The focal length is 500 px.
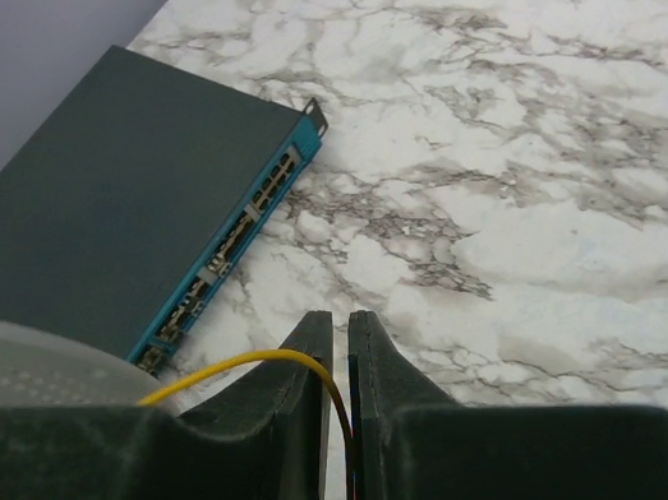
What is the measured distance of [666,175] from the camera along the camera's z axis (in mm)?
366

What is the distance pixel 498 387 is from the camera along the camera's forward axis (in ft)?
1.118

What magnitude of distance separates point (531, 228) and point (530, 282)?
45mm

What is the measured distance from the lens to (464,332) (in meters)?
0.364

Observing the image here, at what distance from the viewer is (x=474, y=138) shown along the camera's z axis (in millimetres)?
433

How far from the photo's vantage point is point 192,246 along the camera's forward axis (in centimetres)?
42.2

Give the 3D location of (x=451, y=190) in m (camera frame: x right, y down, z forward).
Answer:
(0.099, -0.050, 0.418)

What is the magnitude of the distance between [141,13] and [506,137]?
0.542 metres

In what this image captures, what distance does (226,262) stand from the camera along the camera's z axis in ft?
1.433

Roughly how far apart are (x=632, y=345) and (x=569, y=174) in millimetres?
143

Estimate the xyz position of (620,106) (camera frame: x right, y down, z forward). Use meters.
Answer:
(0.238, -0.120, 0.403)

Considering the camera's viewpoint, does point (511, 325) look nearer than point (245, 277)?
Yes

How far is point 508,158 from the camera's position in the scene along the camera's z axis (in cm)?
41.4

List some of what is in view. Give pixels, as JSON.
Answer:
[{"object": "yellow cable", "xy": [231, 362]}]

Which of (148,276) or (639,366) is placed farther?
(148,276)

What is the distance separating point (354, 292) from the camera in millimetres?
406

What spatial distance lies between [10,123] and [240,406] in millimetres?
684

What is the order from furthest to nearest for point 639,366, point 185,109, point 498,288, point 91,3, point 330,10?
point 91,3
point 330,10
point 185,109
point 498,288
point 639,366
